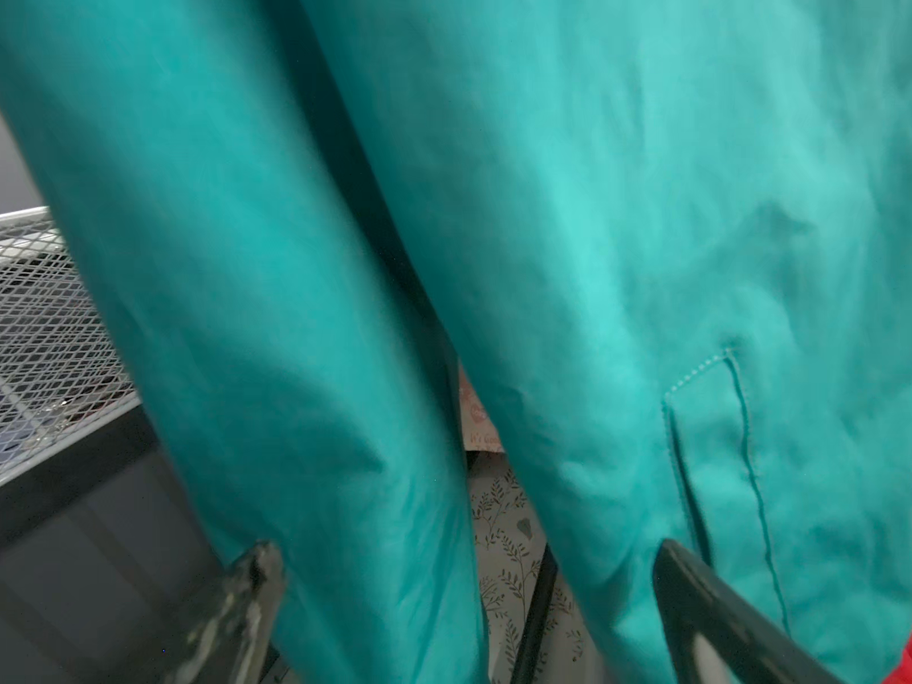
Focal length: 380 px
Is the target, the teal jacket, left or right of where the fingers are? right
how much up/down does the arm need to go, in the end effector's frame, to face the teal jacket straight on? up by 7.5 cm
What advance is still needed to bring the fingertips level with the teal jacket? 2.3 cm
